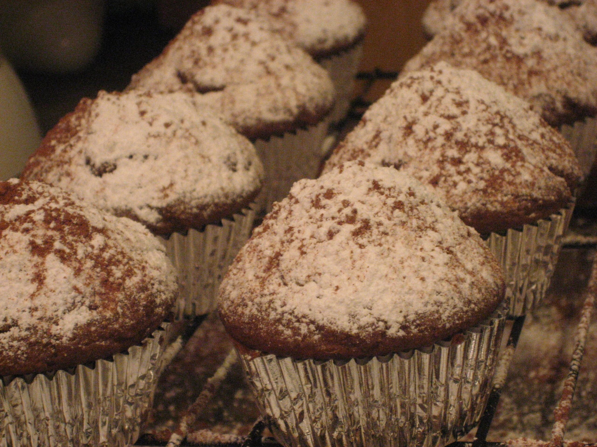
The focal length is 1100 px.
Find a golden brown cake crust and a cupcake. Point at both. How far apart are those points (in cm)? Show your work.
Golden brown cake crust: at (358, 271), depth ≈ 25.5 cm
Cupcake: at (478, 165), depth ≈ 30.0 cm
Offset in the image plane ≈ 4.4 cm
Depth offset = 30.0 - 25.5 = 4.5 cm
Distance = √(offset in the image plane² + depth offset²) = √(4.4² + 4.5²) = 6.3 cm
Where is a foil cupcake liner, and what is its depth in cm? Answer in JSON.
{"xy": [206, 260], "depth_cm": 33.4}
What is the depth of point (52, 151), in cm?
32.5
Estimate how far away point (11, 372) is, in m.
0.26
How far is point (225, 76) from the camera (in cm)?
37.5
